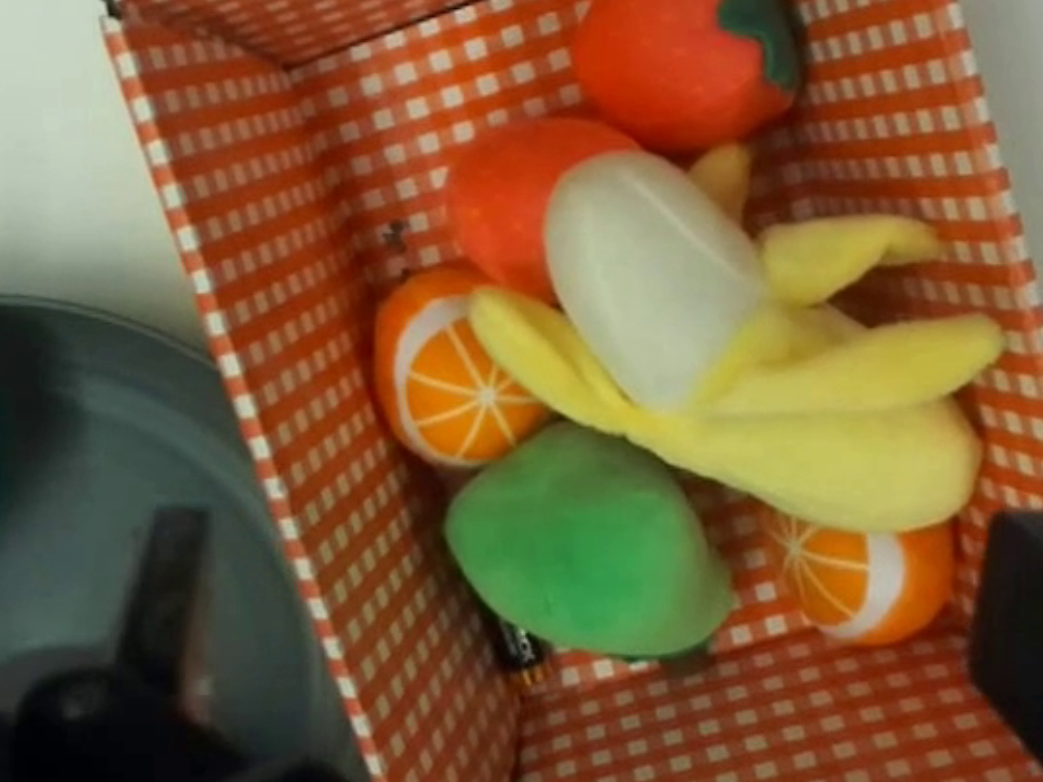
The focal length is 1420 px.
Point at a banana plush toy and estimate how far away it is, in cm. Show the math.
Location: (700, 358)
Endpoints: (545, 235), (962, 415)
Apparent size = √((962 - 545)² + (415 - 235)²) = 454 px
Actual size ≈ 10.6 cm
Depth = focal length · actual size / apparent size = 1420 · 10.6 / 454 = 33.2 cm
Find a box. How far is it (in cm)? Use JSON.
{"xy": [331, 39], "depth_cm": 39.5}
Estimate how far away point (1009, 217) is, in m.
0.308
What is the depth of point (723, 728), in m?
0.402
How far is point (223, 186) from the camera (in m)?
0.353
